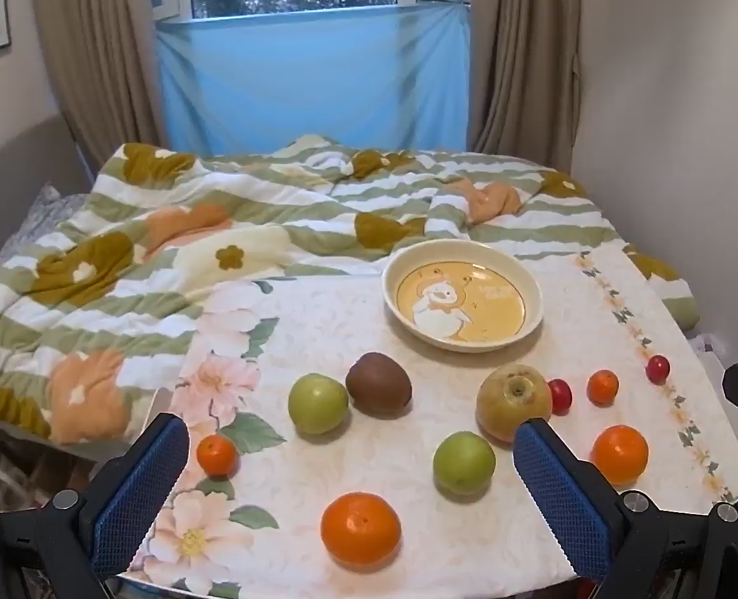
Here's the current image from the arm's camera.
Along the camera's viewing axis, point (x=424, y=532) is 0.269 m out.
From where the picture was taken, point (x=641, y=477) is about 0.281 m away.
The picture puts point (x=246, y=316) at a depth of 0.467 m.
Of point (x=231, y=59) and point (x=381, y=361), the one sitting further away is point (x=231, y=59).
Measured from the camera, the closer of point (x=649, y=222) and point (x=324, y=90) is point (x=649, y=222).
